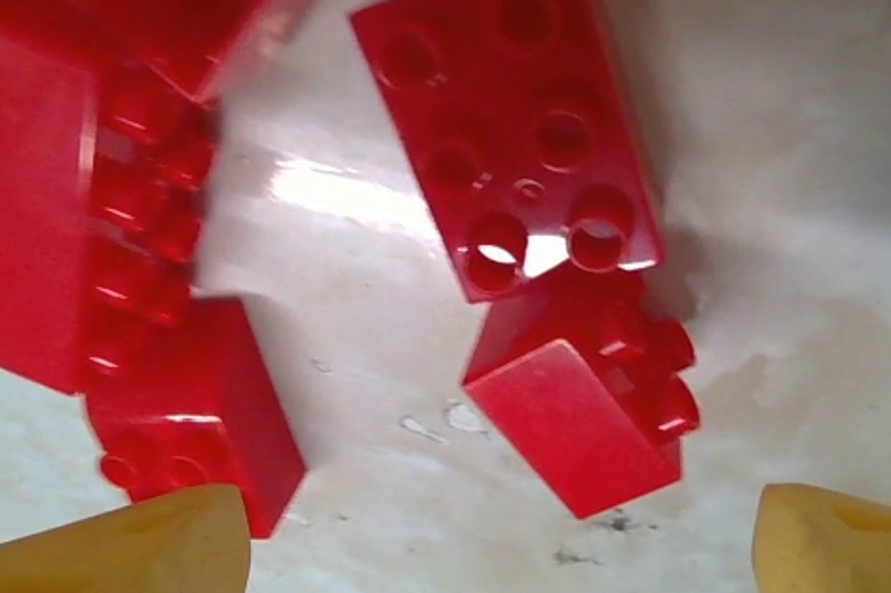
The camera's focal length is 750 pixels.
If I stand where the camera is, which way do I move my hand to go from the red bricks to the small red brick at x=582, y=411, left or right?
right
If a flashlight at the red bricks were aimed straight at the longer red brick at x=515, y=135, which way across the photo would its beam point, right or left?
right
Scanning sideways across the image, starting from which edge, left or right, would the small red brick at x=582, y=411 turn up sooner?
right
